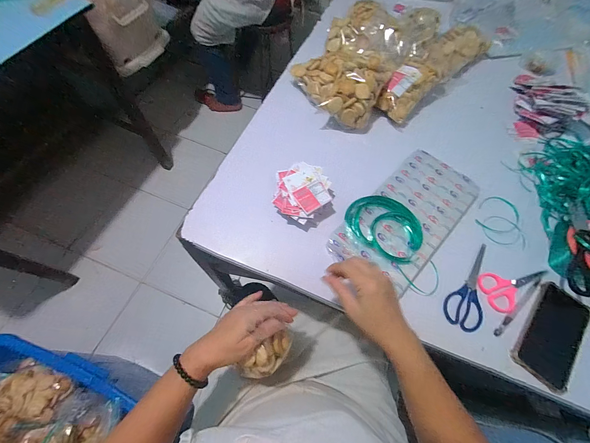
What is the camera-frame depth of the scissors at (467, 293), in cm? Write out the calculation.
Edges: (481, 245), (477, 329)
Physical span parallel to the image plane ≈ 15.1 cm
Span in pixels = sqrt((481 - 477)^2 + (329 - 245)^2) = 84 px
Focal length ≈ 260 px
Distance from the camera = focal length * physical span / span in pixels = 260 * 15.1 / 84 = 46.7 cm
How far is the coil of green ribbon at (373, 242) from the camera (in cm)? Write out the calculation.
Edges: (354, 201), (413, 286)
Physical span parallel to the image plane ≈ 19.4 cm
Span in pixels = sqrt((413 - 354)^2 + (286 - 201)^2) = 103 px
Distance from the camera = focal length * physical span / span in pixels = 260 * 19.4 / 103 = 49.0 cm
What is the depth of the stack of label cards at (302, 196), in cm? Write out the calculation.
Edges: (302, 162), (302, 224)
Physical span parallel to the image plane ≈ 12.2 cm
Span in pixels = 224 - 162 = 62 px
Distance from the camera = focal length * physical span / span in pixels = 260 * 12.2 / 62 = 51.2 cm
